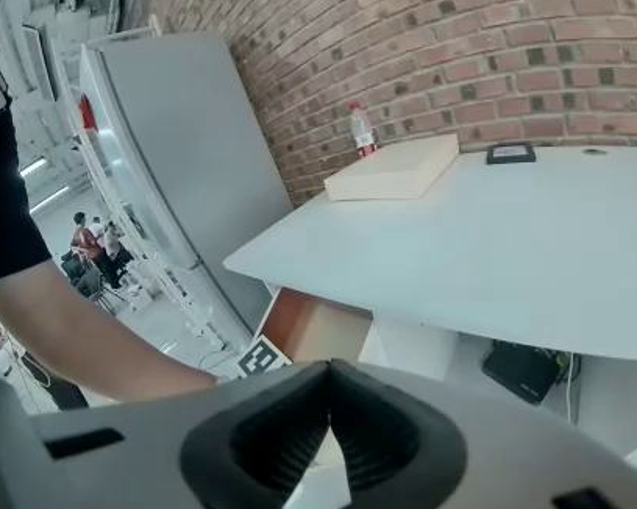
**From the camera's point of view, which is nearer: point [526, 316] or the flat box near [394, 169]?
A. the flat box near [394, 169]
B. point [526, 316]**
B

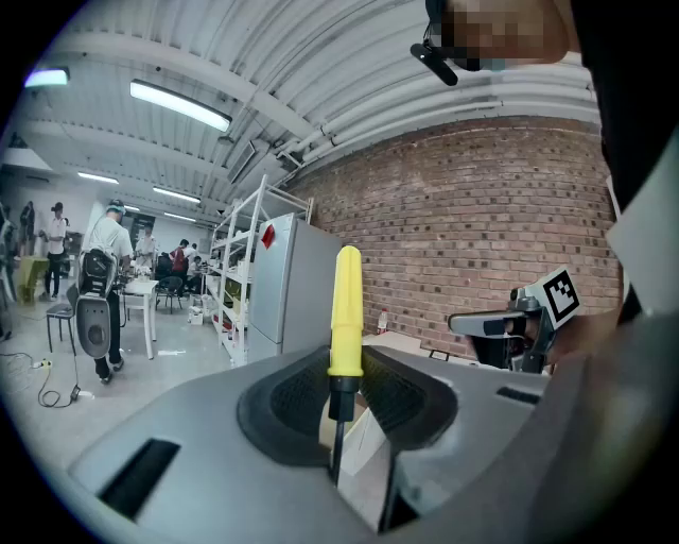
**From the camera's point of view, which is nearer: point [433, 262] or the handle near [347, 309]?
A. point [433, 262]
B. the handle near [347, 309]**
B

